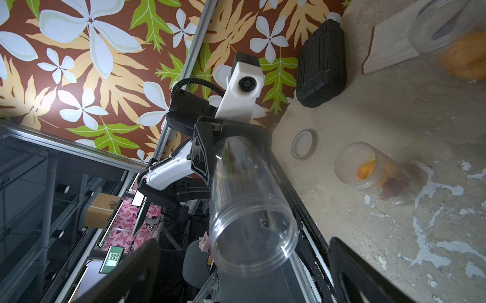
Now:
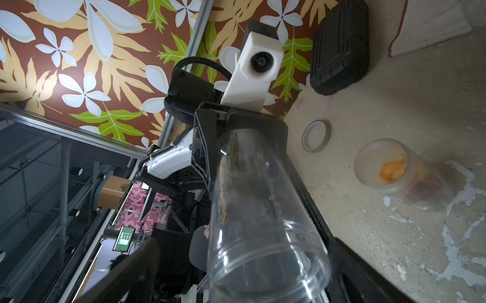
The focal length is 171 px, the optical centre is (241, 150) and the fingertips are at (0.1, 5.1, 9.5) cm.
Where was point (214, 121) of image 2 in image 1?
[210, 131]
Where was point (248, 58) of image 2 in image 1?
[236, 81]
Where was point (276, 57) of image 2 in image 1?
[258, 80]
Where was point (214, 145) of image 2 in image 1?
[211, 150]
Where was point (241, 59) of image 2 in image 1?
[231, 82]
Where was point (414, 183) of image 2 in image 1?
[385, 179]
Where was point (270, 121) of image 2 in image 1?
[257, 130]
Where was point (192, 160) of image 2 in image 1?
[192, 165]
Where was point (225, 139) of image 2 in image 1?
[220, 145]
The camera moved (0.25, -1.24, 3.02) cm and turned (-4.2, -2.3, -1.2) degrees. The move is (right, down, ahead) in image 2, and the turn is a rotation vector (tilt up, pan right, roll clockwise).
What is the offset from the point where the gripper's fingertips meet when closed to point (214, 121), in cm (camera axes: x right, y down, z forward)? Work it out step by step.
In image 1: (210, 131)
Lens distortion: small
With the camera's turn undone = (210, 131) rotated by (4.2, 2.3, 1.2) degrees = (217, 118)
Shift in x = 217 - 214 = 3 px, too small to triangulate
Depth ≈ 16.9 cm
Right of the camera ≈ -2.8 cm
Down from the camera ≈ -2.7 cm
Offset = (right, down, depth) - fingertips = (-2.8, -2.7, 16.9) - (0.1, 5.1, 9.5) = (-2.9, -7.8, 7.4) cm
Between the fingers? no
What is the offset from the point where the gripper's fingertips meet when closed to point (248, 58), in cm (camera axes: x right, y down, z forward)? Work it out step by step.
In image 1: (236, 81)
Lens distortion: small
With the camera's turn undone = (236, 81) rotated by (4.2, 2.3, 1.2) degrees = (244, 66)
Shift in y = 66 - 58 = 8 px, too small to triangulate
Depth ≈ 15.3 cm
Right of the camera ≈ 0.6 cm
Down from the camera ≈ -7.7 cm
Offset = (right, down, depth) - fingertips = (0.6, -7.7, 15.3) - (0.1, 5.1, 9.5) = (0.5, -12.8, 5.8) cm
Between the fingers? no
